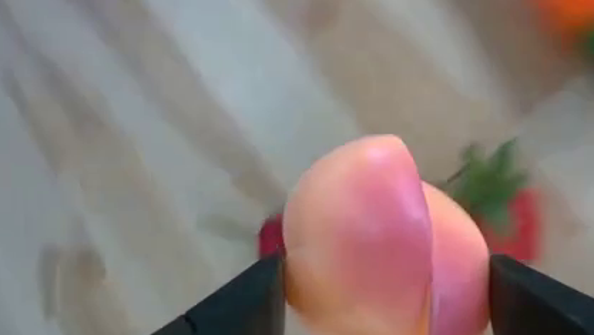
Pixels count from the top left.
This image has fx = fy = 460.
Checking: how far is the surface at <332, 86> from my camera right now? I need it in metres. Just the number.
0.21

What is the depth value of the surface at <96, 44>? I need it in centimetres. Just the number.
26

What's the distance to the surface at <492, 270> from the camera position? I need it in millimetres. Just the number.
97

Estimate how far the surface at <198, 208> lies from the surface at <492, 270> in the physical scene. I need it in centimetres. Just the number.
15

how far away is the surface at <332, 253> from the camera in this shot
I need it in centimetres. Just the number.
10

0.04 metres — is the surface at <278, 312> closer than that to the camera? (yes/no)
no

